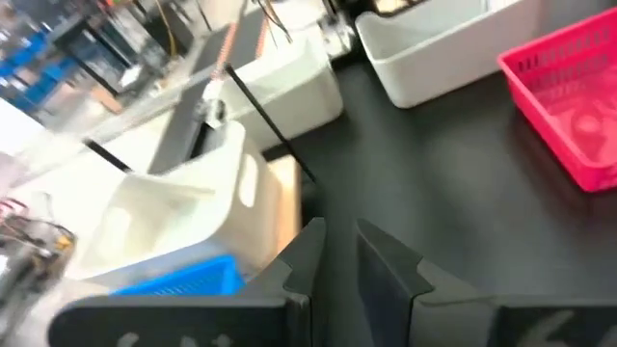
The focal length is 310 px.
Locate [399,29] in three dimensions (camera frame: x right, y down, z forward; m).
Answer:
(0.146, -0.244, 0.515)

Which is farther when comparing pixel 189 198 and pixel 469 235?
pixel 189 198

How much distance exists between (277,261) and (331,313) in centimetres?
27.0

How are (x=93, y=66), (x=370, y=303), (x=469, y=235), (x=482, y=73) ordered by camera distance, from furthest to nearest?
(x=93, y=66) > (x=482, y=73) > (x=469, y=235) > (x=370, y=303)

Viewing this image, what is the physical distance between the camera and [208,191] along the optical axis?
0.429 metres

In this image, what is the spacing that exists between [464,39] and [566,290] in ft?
0.998

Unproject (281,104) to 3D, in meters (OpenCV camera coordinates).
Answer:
(-0.045, -0.109, 0.476)

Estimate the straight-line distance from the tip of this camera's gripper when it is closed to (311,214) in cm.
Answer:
28.8

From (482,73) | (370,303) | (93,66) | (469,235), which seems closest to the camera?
(370,303)

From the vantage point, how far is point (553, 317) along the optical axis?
0.035m

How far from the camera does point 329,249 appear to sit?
356 millimetres

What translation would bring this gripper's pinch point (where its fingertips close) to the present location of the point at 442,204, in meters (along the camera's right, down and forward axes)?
(0.127, 0.011, 0.216)

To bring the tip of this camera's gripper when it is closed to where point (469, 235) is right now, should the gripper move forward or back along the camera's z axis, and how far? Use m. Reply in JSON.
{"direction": "forward", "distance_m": 0.186}

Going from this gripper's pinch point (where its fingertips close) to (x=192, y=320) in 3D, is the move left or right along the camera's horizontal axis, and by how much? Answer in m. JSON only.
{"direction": "left", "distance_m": 0.024}

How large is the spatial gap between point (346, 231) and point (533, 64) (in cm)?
29.2

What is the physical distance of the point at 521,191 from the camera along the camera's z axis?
0.973 ft

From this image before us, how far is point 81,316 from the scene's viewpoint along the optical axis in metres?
0.035

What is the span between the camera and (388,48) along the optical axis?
526mm

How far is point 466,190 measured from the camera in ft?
1.059

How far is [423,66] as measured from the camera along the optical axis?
404mm

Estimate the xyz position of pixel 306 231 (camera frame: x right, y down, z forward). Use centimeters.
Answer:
(-0.2, 1.6, 9.2)

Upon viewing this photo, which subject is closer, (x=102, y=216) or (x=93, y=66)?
(x=102, y=216)

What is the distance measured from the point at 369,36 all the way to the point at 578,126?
31.7 centimetres

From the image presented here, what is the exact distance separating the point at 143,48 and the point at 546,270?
4.781 meters

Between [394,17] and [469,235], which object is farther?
[394,17]

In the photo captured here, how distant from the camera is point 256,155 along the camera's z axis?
0.336 m

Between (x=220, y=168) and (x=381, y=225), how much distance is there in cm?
21.4
